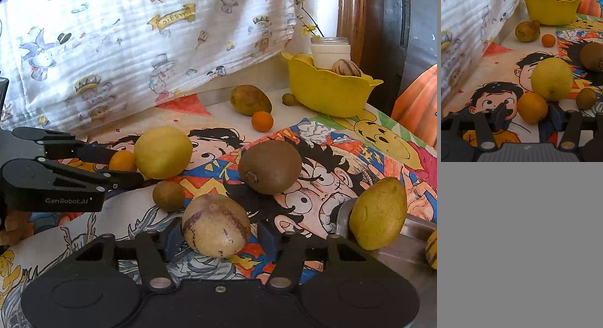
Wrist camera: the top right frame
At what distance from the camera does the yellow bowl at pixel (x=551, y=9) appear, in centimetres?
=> about 37.2 centimetres
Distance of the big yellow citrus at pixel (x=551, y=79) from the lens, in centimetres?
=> about 15.2 centimetres
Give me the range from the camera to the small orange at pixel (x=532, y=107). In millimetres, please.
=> about 140 millimetres
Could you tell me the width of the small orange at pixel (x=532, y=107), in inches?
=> about 1.3 inches
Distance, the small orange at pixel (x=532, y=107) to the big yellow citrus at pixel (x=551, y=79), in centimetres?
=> about 3.8 centimetres
